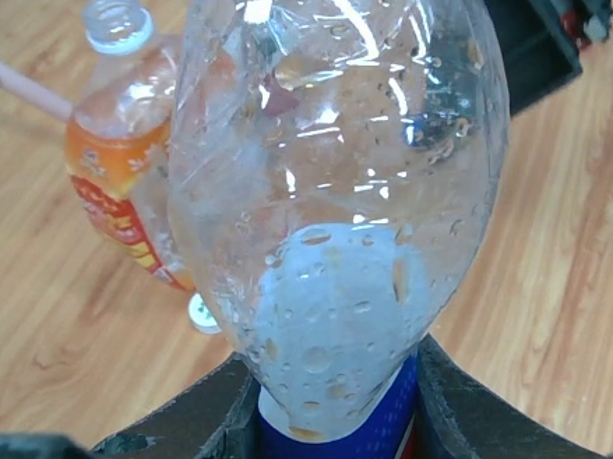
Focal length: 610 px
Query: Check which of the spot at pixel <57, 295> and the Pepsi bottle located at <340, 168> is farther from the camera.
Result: spot at pixel <57, 295>
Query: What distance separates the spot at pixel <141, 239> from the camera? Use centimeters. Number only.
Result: 35.2
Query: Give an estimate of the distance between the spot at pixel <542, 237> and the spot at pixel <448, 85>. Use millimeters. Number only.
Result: 367
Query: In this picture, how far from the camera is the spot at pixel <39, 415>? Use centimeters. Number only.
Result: 38.8
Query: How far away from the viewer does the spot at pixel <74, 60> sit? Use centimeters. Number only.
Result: 56.3
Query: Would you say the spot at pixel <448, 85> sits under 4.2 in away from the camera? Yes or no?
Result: yes
